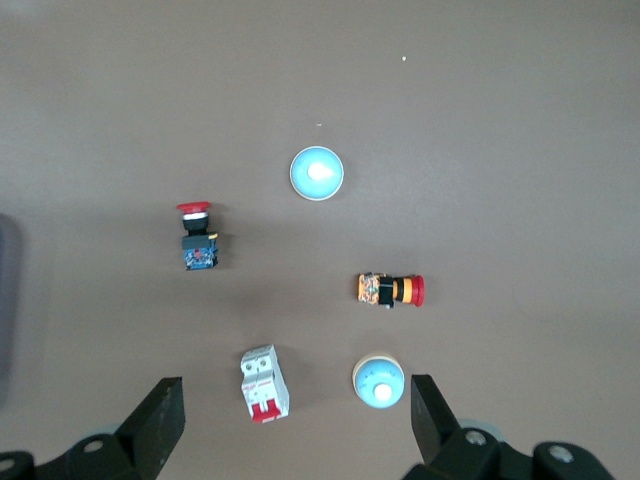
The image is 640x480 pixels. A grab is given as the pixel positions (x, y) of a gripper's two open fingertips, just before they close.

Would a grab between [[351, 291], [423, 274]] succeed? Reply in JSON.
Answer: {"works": true}

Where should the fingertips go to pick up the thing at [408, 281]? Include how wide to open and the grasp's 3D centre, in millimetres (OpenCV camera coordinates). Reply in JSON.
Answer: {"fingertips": [[387, 311], [389, 265]], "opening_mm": 58, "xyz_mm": [81, 58, 476]}

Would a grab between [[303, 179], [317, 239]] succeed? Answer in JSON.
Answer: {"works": false, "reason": "finger_hits_object"}

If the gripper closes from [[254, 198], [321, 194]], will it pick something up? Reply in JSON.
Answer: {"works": false, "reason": "finger_hits_object"}

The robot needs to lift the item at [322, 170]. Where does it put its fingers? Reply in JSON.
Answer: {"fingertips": [[283, 174], [351, 173]]}

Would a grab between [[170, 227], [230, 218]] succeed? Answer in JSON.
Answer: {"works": true}

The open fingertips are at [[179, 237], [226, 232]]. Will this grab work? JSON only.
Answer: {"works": true}

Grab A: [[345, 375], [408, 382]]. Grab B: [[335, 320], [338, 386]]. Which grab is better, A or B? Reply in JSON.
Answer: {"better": "A", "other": "misses"}

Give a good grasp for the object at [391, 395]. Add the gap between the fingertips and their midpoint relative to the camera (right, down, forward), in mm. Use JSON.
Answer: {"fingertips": [[347, 388], [408, 367]], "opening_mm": 81, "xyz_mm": [70, 171, 483]}

